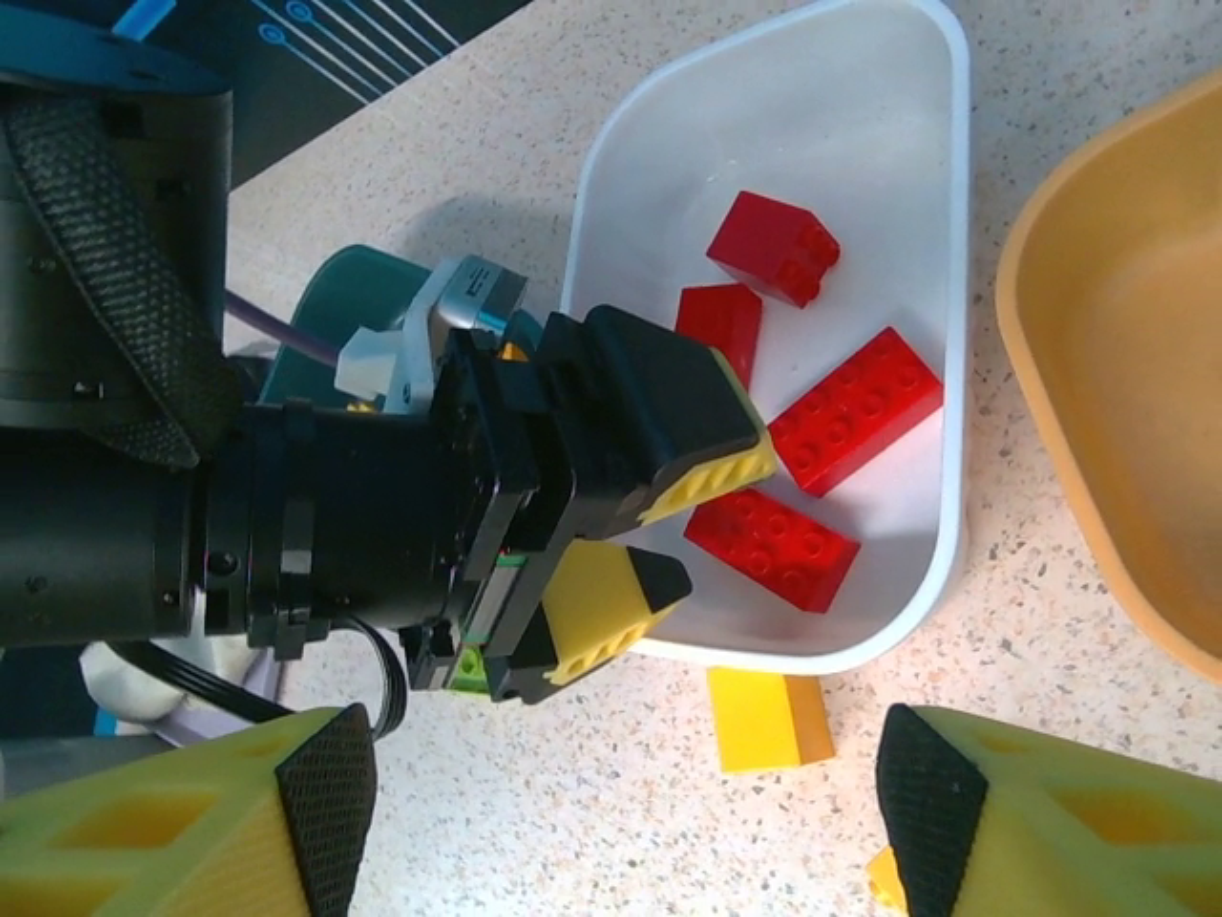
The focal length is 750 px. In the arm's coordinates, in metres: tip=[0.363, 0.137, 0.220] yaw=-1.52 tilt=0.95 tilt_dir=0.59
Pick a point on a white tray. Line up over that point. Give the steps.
White tray: pixel (841, 115)
Where the gripper would land: (982, 714)
Offset right in the image ≈ -0.016 m
Offset up in the image ≈ 0.248 m
Image right, in the arm's axes = (cos(yaw), sin(yaw)) = (cos(-1.52), sin(-1.52)) = (0.051, -0.999)
Image up, in the arm's axes = (-sin(yaw), cos(yaw)) = (0.999, 0.051)
Move = offset right × image right + offset up × image up = -0.016 × (0.051, -0.999) + 0.248 × (0.999, 0.051) = (0.247, 0.029) m
Goal = tip + move = (0.363, 0.137) + (0.247, 0.029) = (0.610, 0.166) m
Distance to move = √(0.247² + 0.029²) = 0.249 m
Already lined up (within 0.02 m)? 0.249 ≥ 0.02, so no
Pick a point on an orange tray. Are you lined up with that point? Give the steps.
Orange tray: pixel (1127, 383)
Where the gripper would land: (982, 714)
Offset right in the image ≈ 0.061 m
Offset up in the image ≈ 0.104 m
Image right, in the arm's axes = (cos(yaw), sin(yaw)) = (cos(-1.52), sin(-1.52)) = (0.051, -0.999)
Image up, in the arm's axes = (-sin(yaw), cos(yaw)) = (0.999, 0.051)
Move = offset right × image right + offset up × image up = 0.061 × (0.051, -0.999) + 0.104 × (0.999, 0.051) = (0.107, -0.056) m
Goal = tip + move = (0.363, 0.137) + (0.107, -0.056) = (0.470, 0.081) m
Distance to move = √(0.107² + (-0.056)²) = 0.121 m
Lined up (within 0.02 m)? 0.121 ≥ 0.02, so no
